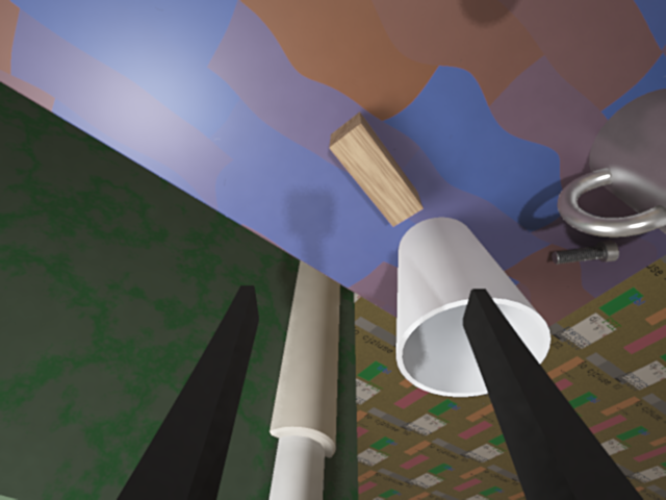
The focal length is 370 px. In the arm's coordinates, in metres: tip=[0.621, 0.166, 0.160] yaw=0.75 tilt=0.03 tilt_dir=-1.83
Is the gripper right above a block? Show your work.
Block: pixel (375, 170)
Going straight down, the gripper lands at: (356, 176)
Gap right in the picture ≈ 0.010 m
Gap up in the picture ≈ 0.004 m
Picture right, in the arm's axes = (cos(yaw), sin(yaw)) = (cos(0.75), sin(0.75)) = (0.732, 0.682)
Picture up, in the arm's axes = (-sin(yaw), cos(yaw)) = (-0.682, 0.732)
Move = gap right × picture right + gap up × picture up = 0.010 × (0.732, 0.682) + 0.004 × (-0.682, 0.732) = (0.005, 0.010) m
New position = tip + move = (0.621, 0.166) + (0.005, 0.010) = (0.626, 0.176) m
Length of the move = √(0.005² + 0.010²) = 0.011 m
Lined up (within 0.02 m)? 0.011 < 0.02, so yes
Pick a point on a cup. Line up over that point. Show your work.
Cup: pixel (445, 283)
Going straight down, the gripper lands at: (356, 176)
Gap right in the picture ≈ 0.048 m
Gap up in the picture ≈ -0.035 m
Picture right, in the arm's axes = (cos(yaw), sin(yaw)) = (cos(0.75), sin(0.75)) = (0.732, 0.682)
Picture up, in the arm's axes = (-sin(yaw), cos(yaw)) = (-0.682, 0.732)
Move = gap right × picture right + gap up × picture up = 0.048 × (0.732, 0.682) + (-0.035) × (-0.682, 0.732) = (0.059, 0.007) m
New position = tip + move = (0.621, 0.166) + (0.059, 0.007) = (0.680, 0.173) m
Length of the move = √(0.059² + 0.007²) = 0.059 m
Lined up already (within 0.02 m)? 0.059 ≥ 0.02, so no
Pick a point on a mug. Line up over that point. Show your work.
Mug: pixel (625, 170)
Going straight down, the gripper lands at: (356, 176)
Gap right in the picture ≈ 0.150 m
Gap up in the picture ≈ 0.012 m
Picture right, in the arm's axes = (cos(yaw), sin(yaw)) = (cos(0.75), sin(0.75)) = (0.732, 0.682)
Picture up, in the arm's axes = (-sin(yaw), cos(yaw)) = (-0.682, 0.732)
Move = gap right × picture right + gap up × picture up = 0.150 × (0.732, 0.682) + 0.012 × (-0.682, 0.732) = (0.102, 0.111) m
New position = tip + move = (0.621, 0.166) + (0.102, 0.111) = (0.723, 0.277) m
Length of the move = √(0.102² + 0.111²) = 0.151 m
Lined up already (within 0.02 m)? 0.151 ≥ 0.02, so no
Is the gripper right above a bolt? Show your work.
Bolt: pixel (596, 251)
Going straight down, the gripper lands at: (356, 176)
Gap right in the picture ≈ 0.178 m
Gap up in the picture ≈ -0.062 m
Picture right, in the arm's axes = (cos(yaw), sin(yaw)) = (cos(0.75), sin(0.75)) = (0.732, 0.682)
Picture up, in the arm's axes = (-sin(yaw), cos(yaw)) = (-0.682, 0.732)
Move = gap right × picture right + gap up × picture up = 0.178 × (0.732, 0.682) + (-0.062) × (-0.682, 0.732) = (0.173, 0.076) m
New position = tip + move = (0.621, 0.166) + (0.173, 0.076) = (0.794, 0.242) m
Length of the move = √(0.173² + 0.076²) = 0.189 m
Lined up (within 0.02 m)? 0.189 ≥ 0.02, so no
